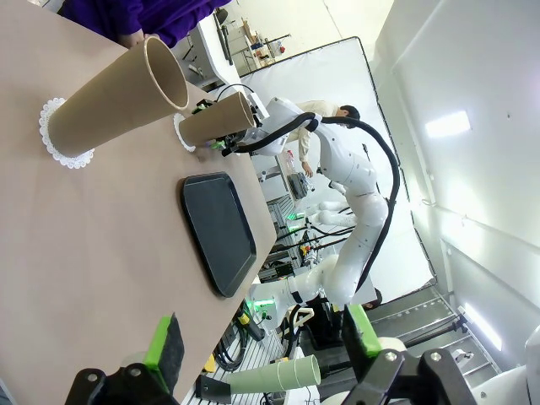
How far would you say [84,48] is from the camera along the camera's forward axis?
14.70 inches

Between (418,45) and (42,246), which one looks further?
(418,45)

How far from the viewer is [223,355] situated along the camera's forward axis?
2.555ft

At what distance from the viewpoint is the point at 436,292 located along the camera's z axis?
3954 millimetres

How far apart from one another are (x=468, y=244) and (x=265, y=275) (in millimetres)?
2382

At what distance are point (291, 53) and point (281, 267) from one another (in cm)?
366.3

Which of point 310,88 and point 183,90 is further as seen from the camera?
point 310,88

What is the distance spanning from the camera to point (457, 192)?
305.4cm

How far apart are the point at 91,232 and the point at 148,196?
15.3cm

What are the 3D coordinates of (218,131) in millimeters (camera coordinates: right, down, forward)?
(-107, -179, 679)

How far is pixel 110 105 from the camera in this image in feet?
0.854

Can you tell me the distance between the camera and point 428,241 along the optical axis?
4.180 metres

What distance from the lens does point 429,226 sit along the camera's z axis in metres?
4.182

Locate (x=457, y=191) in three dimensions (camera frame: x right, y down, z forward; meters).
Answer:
(2.224, -0.202, 3.048)

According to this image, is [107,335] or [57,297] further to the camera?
[107,335]

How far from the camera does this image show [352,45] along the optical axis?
13.212 ft

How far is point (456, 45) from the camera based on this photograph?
6.962ft

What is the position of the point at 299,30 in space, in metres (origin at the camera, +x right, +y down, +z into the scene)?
(0.581, -2.973, 4.478)

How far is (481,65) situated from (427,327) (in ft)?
10.097

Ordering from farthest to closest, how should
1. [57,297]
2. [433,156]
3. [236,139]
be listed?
[433,156], [236,139], [57,297]

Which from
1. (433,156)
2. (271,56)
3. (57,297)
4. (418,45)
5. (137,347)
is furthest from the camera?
(271,56)

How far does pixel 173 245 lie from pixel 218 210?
25.0cm

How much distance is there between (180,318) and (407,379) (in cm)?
41.6
